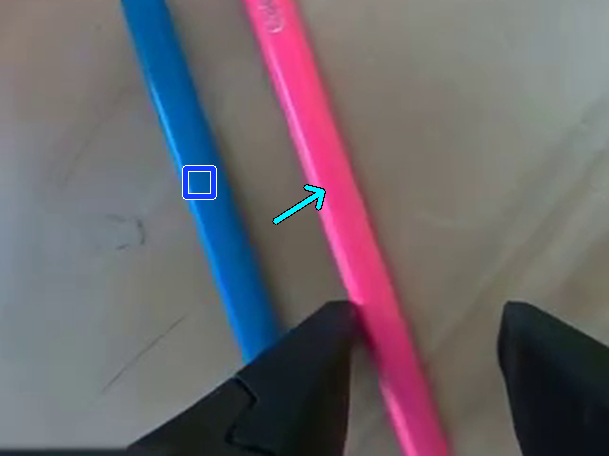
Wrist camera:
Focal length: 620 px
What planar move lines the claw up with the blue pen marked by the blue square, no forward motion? Shift it 1.7 in left and 1.0 in up.
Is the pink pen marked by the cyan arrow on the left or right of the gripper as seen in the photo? Looks like left.
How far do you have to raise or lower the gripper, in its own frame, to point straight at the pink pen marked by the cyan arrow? Approximately 1.0 in up.
